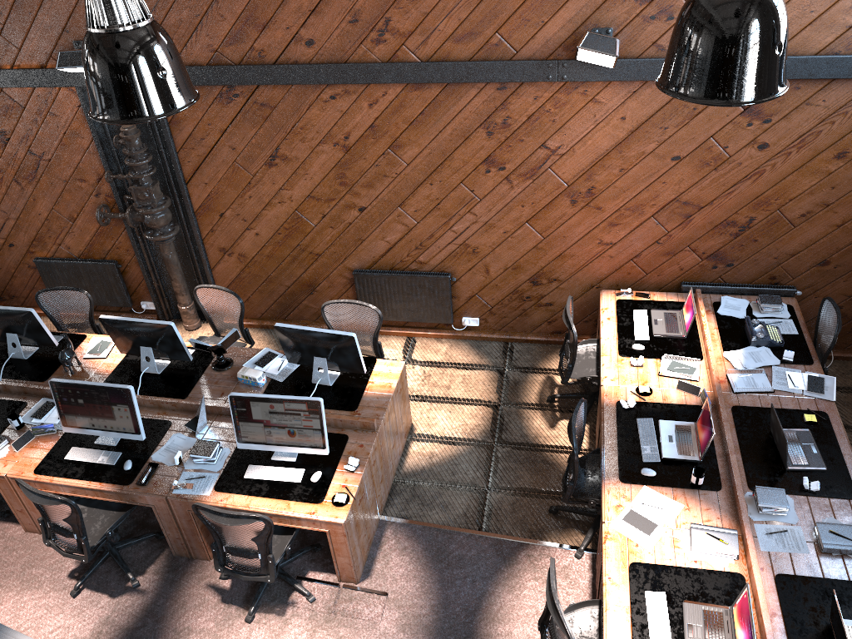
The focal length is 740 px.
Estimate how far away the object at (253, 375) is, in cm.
631.8
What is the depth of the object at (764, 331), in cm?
626.1
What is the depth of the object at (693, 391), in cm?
576.4
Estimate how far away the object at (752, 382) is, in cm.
585.2
